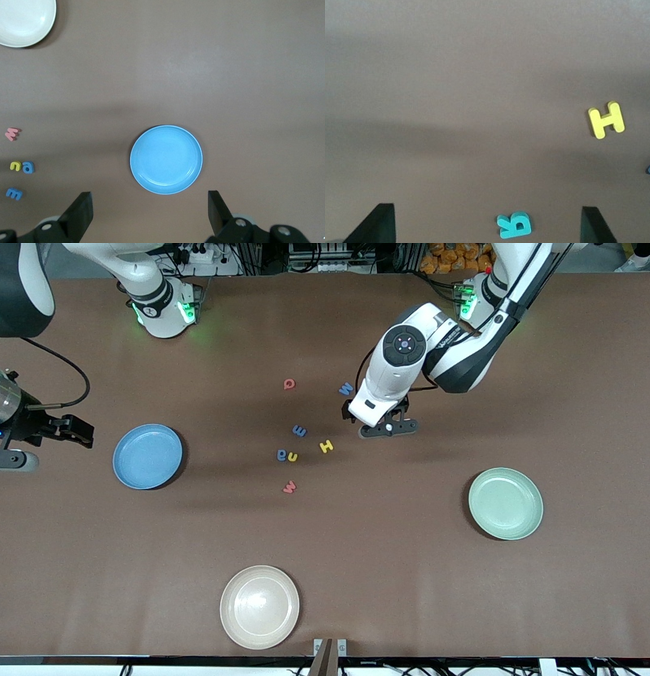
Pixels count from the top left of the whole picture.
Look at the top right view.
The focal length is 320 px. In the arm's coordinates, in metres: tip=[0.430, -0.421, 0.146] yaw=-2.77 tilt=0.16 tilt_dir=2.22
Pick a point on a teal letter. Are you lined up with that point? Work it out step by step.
Teal letter: at (515, 225)
Where the gripper would land: (491, 128)
Offset right in the picture: about 0.023 m
Offset up in the picture: about -0.113 m
Picture right, in the arm's axes = (cos(yaw), sin(yaw)) = (cos(-2.77), sin(-2.77)) = (-0.932, -0.363)
Picture up, in the arm's axes = (-sin(yaw), cos(yaw)) = (0.363, -0.932)
Move = offset right * picture right + offset up * picture up = 0.023 * (-0.932, -0.363) + (-0.113) * (0.363, -0.932) = (-0.062, 0.097) m
New position = tip + move = (0.430, -0.421) + (-0.062, 0.097) = (0.368, -0.324) m
Length of the move = sqrt((-0.062)^2 + 0.097^2) = 0.115 m
Lined up (within 0.02 m)? 0.115 >= 0.02, so no
